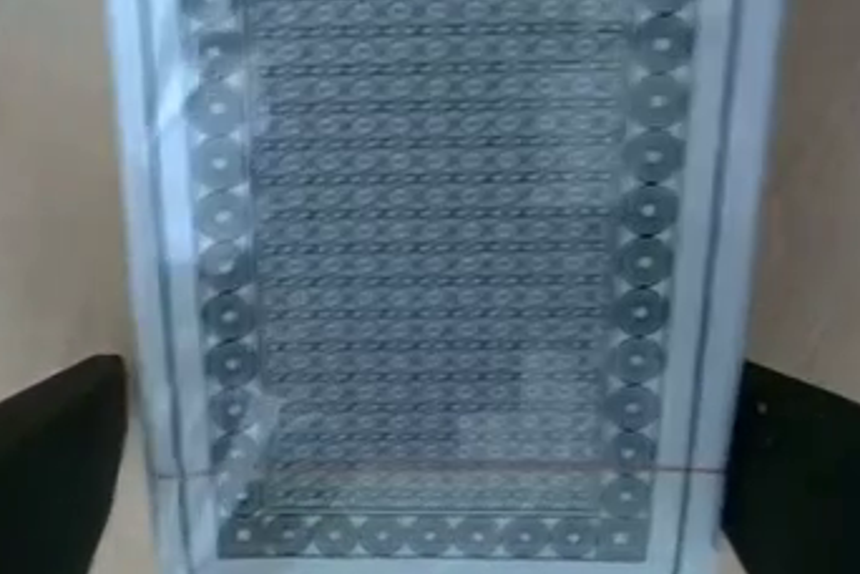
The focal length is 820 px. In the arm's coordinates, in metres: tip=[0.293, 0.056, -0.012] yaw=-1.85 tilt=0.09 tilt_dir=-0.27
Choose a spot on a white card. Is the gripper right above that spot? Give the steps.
White card: pixel (433, 202)
Where the gripper would land: (401, 377)
Offset right in the picture ≈ 0.001 m
Offset up in the picture ≈ 0.029 m
Picture right, in the arm's axes = (cos(yaw), sin(yaw)) = (cos(-1.85), sin(-1.85)) = (-0.276, -0.961)
Picture up, in the arm's axes = (-sin(yaw), cos(yaw)) = (0.961, -0.276)
Move = offset right · picture right + offset up · picture up = 0.001 · (-0.276, -0.961) + 0.029 · (0.961, -0.276) = (0.028, -0.009) m
Target = tip + move = (0.293, 0.056) + (0.028, -0.009) = (0.321, 0.047) m
Length of the move = √(0.028² + (-0.009)²) = 0.029 m
Lined up (within 0.02 m)? 0.029 ≥ 0.02, so no
